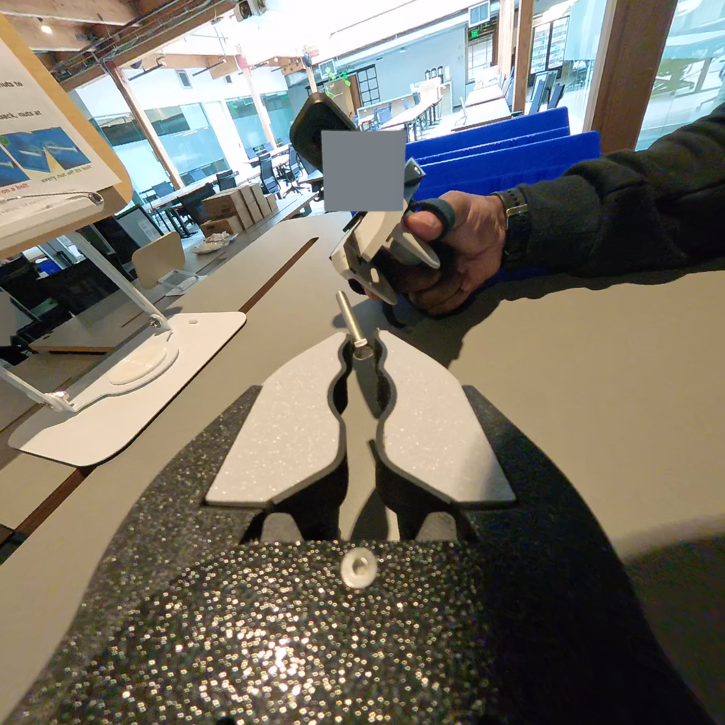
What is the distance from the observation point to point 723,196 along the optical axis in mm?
240

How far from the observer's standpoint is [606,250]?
0.271 m

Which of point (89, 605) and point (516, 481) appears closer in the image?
point (89, 605)

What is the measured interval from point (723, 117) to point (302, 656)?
43.2 cm

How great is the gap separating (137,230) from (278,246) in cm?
224.5

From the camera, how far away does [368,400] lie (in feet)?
0.778

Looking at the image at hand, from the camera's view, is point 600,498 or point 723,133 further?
point 723,133

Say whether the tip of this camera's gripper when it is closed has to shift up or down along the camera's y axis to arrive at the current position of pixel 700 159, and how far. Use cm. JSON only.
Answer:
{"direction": "up", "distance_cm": 15.5}

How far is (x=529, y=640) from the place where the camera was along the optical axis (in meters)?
0.043

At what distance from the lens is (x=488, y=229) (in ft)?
0.832

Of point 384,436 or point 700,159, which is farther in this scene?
point 700,159

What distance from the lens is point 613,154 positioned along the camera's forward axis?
26.7 centimetres

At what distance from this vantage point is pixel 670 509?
0.143m

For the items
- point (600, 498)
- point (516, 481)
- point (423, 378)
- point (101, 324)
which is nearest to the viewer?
point (516, 481)

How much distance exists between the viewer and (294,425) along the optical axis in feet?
0.269

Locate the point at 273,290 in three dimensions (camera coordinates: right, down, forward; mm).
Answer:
(-129, -103, 440)

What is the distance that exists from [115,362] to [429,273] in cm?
39.1

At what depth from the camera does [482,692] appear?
3.8 centimetres

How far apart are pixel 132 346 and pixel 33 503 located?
0.710 ft

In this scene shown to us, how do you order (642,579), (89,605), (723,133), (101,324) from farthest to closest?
(101,324) > (723,133) > (642,579) > (89,605)

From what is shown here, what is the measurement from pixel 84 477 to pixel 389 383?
0.307 metres

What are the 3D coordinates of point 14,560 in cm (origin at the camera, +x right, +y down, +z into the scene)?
(-23.1, 13.1, 20.2)

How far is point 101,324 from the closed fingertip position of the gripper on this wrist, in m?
2.079

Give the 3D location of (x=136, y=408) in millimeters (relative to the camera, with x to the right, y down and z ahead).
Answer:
(-218, 44, 293)

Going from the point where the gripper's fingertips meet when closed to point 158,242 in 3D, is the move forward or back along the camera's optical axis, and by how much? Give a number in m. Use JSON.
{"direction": "forward", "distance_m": 1.515}

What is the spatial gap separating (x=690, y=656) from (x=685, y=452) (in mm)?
93

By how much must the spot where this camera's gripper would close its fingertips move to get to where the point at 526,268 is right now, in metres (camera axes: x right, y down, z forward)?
(0.161, -0.082, 0.155)
